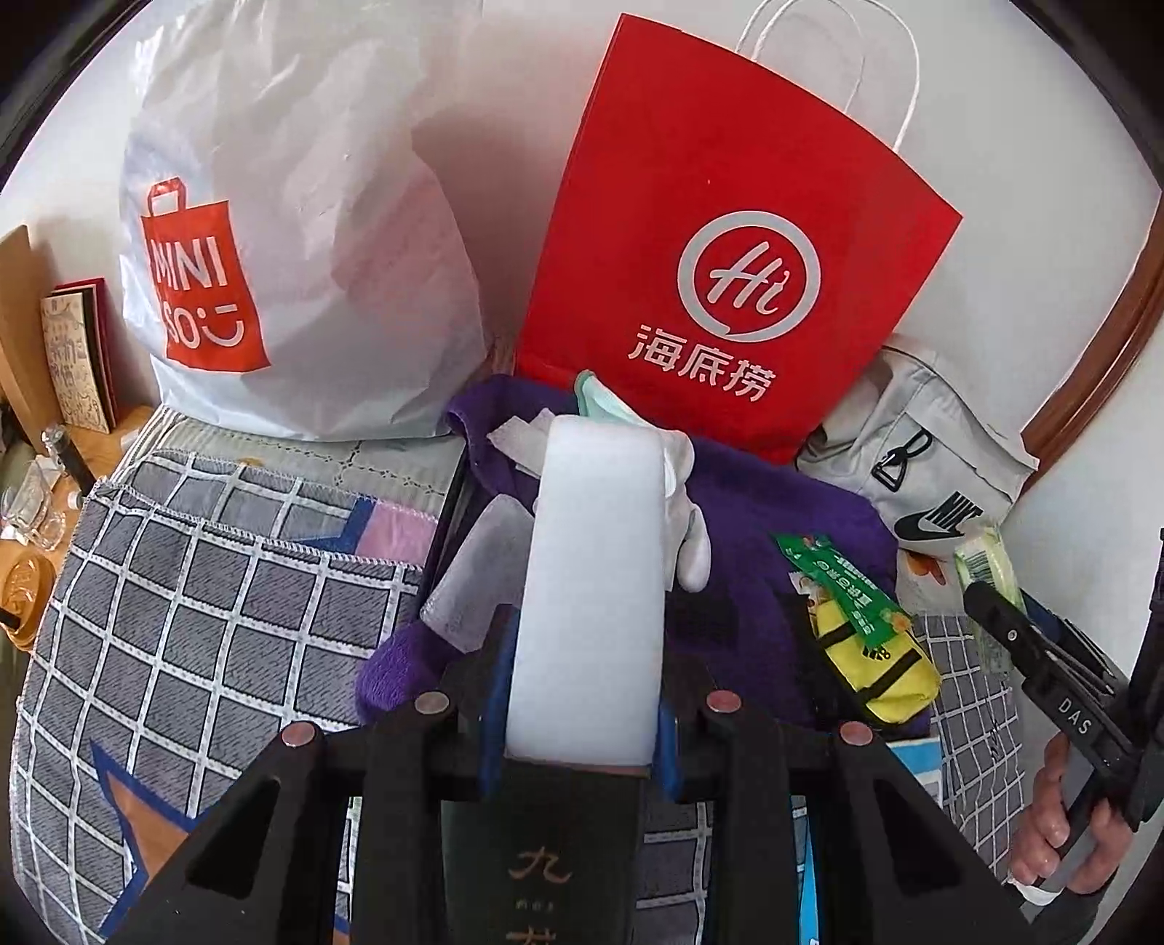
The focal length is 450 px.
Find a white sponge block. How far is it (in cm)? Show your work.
Location: (594, 582)
Edge pixels: (525, 586), (664, 601)
Size in pixels = sqrt((664 - 525)**2 + (601 - 586)**2) = 140 px
Actual size ~ 2.9 cm
Depth = focal length * actual size / size in pixels = 450 * 2.9 / 140 = 9.3 cm
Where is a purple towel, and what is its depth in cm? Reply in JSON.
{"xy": [757, 509], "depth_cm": 32.2}
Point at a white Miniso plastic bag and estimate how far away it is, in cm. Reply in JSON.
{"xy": [292, 240], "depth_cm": 12.0}
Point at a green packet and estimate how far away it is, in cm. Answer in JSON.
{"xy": [841, 582], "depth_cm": 27.8}
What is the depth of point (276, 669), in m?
0.170
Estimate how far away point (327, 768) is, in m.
0.060
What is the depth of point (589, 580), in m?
0.091
